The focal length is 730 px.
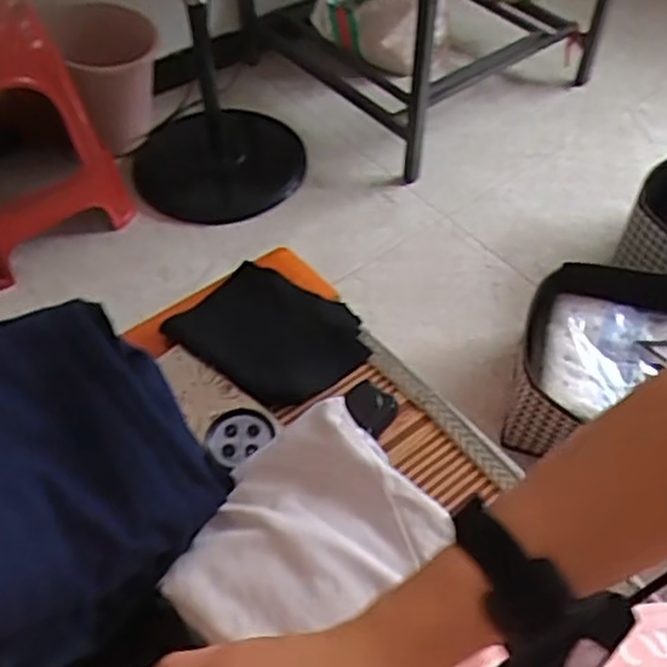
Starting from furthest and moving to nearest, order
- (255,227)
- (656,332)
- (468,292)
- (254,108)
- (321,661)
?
(254,108)
(255,227)
(468,292)
(656,332)
(321,661)

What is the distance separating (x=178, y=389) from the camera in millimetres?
752

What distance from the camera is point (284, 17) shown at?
2003 millimetres

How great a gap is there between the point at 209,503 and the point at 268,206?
1325 mm

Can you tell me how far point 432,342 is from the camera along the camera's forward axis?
1.437m

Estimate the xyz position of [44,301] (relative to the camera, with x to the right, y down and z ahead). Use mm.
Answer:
(-647, -72, 1658)

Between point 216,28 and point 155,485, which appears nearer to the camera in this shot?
point 155,485

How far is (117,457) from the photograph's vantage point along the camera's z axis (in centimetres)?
47.5

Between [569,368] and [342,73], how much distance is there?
4.407ft

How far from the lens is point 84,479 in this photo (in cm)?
46.7

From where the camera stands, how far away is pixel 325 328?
79.9cm

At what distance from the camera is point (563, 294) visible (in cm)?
127.2

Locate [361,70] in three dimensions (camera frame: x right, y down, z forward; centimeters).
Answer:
(8.4, -77.3, 213.7)

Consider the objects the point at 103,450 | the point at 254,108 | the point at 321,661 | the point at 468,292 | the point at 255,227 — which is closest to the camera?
the point at 321,661

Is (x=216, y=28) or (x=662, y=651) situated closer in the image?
(x=662, y=651)

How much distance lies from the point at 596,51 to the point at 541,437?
0.982m

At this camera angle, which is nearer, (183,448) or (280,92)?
(183,448)

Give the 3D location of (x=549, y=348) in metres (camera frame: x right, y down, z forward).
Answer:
(0.362, 0.025, 1.218)

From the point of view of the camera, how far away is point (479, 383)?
4.599 feet

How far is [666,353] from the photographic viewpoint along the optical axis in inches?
48.07

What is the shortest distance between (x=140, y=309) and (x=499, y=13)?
4.312ft

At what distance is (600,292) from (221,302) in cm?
76.1

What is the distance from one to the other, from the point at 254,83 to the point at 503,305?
1.033 m
